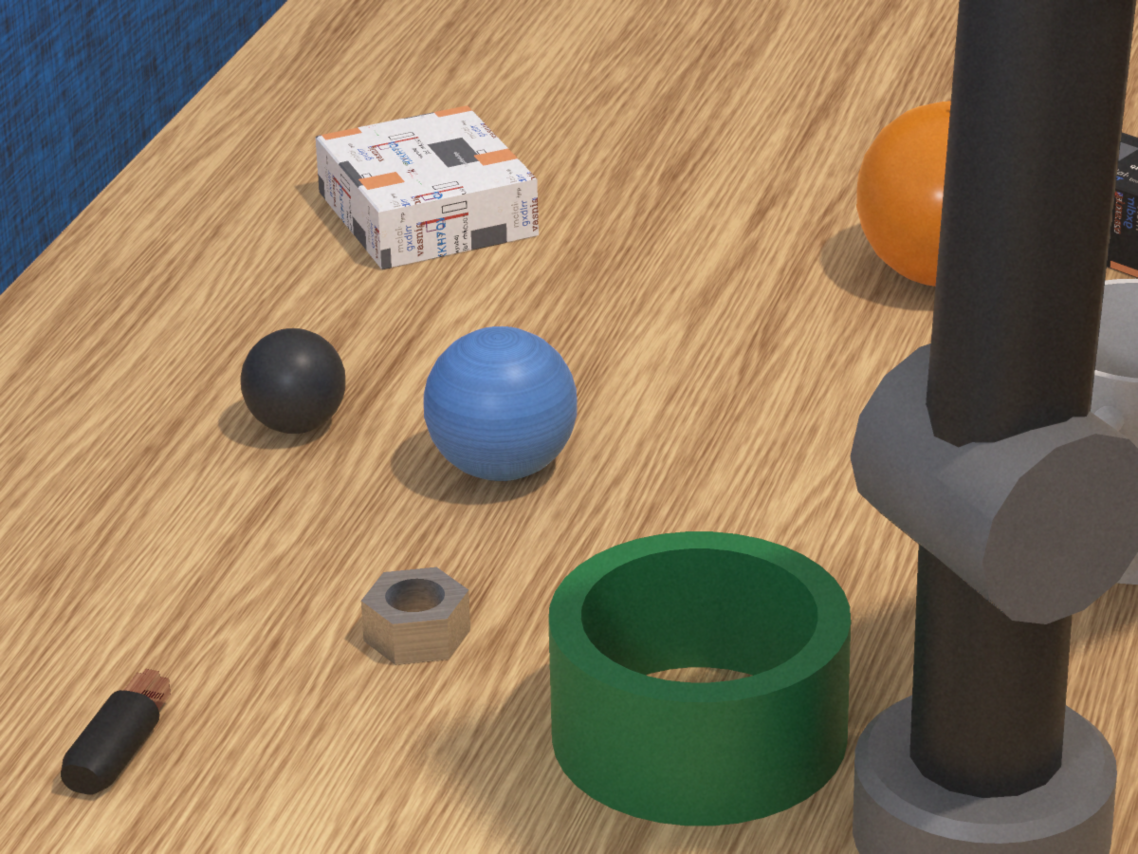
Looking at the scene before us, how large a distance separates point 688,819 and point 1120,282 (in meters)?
0.27

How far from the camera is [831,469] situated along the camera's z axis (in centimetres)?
120.9

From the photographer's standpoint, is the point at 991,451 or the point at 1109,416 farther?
the point at 1109,416

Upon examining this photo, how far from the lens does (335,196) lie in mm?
1388

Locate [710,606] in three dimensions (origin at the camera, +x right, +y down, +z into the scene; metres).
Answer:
(0.047, 0.060, 1.089)

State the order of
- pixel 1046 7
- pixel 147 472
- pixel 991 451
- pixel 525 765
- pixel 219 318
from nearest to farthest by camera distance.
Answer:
pixel 1046 7 → pixel 991 451 → pixel 525 765 → pixel 147 472 → pixel 219 318

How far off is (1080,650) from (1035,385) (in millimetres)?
221

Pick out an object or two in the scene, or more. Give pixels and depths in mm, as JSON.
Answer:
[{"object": "nut", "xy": [415, 616], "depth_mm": 1102}, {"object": "box", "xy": [427, 187], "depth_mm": 1351}]

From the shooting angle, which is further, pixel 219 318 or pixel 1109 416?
pixel 219 318

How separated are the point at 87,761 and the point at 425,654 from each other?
127mm

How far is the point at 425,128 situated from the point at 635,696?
1.482 ft

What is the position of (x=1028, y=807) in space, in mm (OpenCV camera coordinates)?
(138, 114, 977)

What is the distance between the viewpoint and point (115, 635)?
1126 millimetres

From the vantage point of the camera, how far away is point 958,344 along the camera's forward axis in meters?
0.91

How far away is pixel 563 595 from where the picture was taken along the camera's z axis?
1.05m

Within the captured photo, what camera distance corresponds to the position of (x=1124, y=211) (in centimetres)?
132.0

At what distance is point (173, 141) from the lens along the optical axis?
145.7 centimetres

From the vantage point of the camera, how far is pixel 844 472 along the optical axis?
1207 mm
